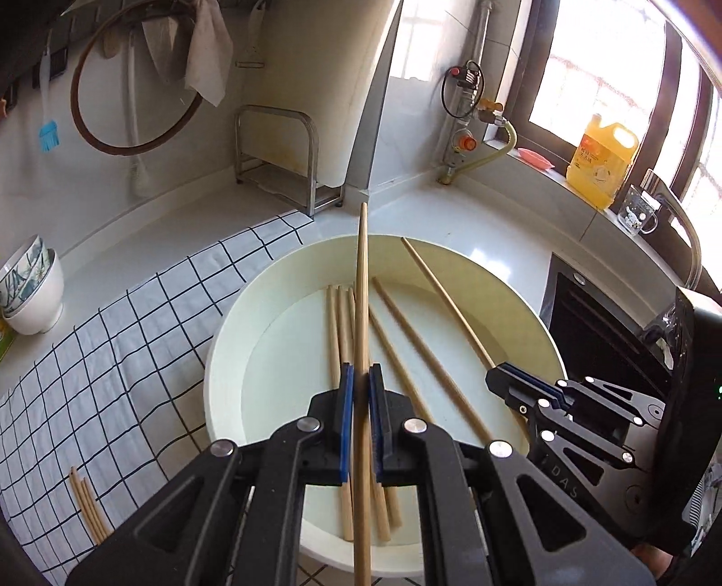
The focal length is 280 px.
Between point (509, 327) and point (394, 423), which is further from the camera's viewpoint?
point (509, 327)

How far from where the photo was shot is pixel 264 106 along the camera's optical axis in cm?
34.1

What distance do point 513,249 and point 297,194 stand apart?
413 mm

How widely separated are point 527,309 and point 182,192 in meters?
0.558

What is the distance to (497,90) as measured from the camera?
0.423m

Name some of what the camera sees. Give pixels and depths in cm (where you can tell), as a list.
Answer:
- cream round basin (235, 343): 19.7 cm
- yellow bottle (603, 158)
- checked cloth (113, 361)
- metal rack (280, 158): 39.0 cm

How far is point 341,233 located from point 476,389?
0.958 ft

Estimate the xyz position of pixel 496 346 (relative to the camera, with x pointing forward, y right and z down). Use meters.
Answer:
(0.276, 0.150, 0.048)

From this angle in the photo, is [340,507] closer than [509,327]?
Yes

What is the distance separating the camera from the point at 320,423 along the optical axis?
0.079 m

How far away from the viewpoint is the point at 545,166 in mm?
487

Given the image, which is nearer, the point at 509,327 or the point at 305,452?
the point at 305,452

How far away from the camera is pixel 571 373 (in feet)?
1.518

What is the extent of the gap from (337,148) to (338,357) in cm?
26.8

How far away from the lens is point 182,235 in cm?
36.3

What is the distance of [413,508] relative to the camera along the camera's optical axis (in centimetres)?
16.2

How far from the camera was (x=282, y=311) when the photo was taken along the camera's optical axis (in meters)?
0.262

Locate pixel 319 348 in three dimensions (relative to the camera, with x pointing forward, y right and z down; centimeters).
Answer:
(24.6, -3.7, 4.1)
